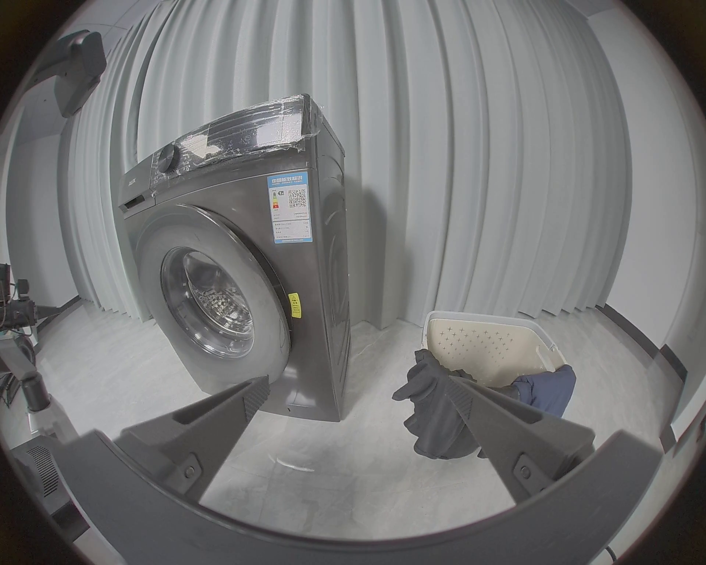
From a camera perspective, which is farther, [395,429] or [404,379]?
[404,379]

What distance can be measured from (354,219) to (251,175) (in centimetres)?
59.6

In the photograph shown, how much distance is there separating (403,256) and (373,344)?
456mm

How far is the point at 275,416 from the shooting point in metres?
0.566

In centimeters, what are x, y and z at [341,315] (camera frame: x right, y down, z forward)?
(-3.5, 9.5, 55.6)

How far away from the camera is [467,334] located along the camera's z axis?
0.534 metres

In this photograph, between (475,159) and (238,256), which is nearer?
(238,256)

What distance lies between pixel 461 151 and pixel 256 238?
886 millimetres

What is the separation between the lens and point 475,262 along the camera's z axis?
857 mm

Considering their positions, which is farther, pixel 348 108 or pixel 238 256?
pixel 348 108

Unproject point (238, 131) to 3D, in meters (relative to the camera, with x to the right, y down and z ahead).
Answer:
(-0.182, -0.239, 0.224)

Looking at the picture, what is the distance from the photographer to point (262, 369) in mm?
391

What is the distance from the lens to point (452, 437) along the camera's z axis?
30.3 cm

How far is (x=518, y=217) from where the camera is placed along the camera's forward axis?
772 mm

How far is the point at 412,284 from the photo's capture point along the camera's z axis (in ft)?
3.116

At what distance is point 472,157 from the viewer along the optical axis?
0.646 meters

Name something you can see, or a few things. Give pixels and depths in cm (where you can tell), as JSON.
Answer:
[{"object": "washing machine", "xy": [236, 257], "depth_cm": 27.9}, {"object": "blue garment", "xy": [546, 389]}]

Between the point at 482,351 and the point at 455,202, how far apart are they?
0.639 meters
